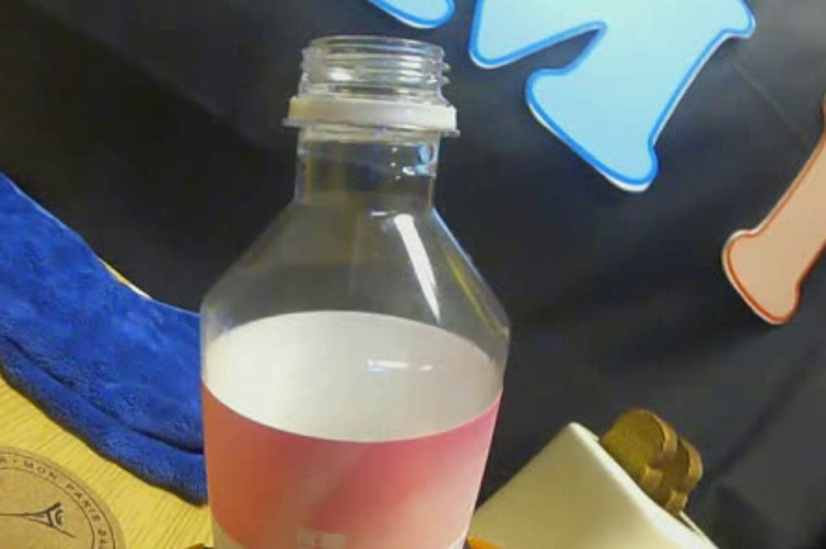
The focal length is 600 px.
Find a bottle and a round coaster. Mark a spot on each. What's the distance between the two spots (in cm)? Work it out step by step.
Bottle: at (355, 325), depth ≈ 8.9 cm
Round coaster: at (25, 525), depth ≈ 20.2 cm
Offset across the image ≈ 15.9 cm
Depth offset = 20.2 − 8.9 = 11.3 cm
Distance = √(offset across the image² + depth offset²) = √(15.9² + 11.3²) = 19.5 cm
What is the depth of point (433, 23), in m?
0.443
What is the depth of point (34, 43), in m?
0.463
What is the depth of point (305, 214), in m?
0.097
